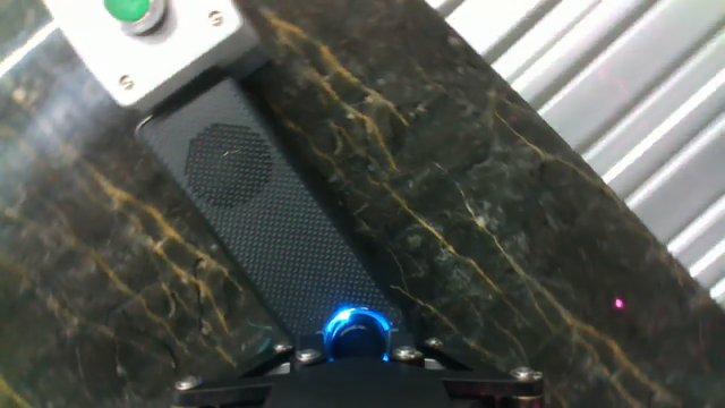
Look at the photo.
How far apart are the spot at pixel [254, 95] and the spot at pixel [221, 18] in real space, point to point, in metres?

~0.076 metres

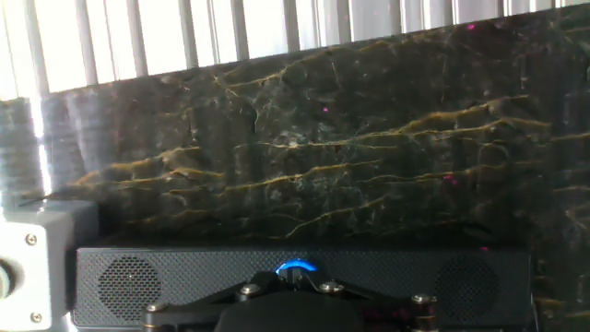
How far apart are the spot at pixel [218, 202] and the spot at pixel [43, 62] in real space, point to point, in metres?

~0.171 metres

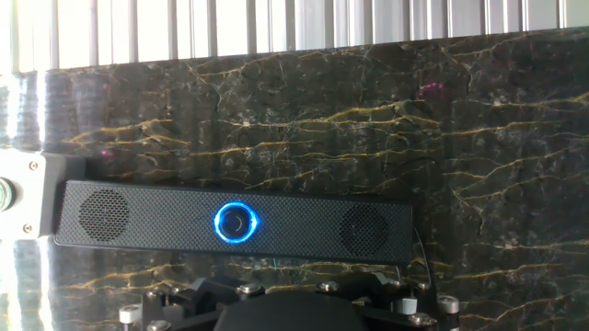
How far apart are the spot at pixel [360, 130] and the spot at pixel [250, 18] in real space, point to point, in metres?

~0.157 metres

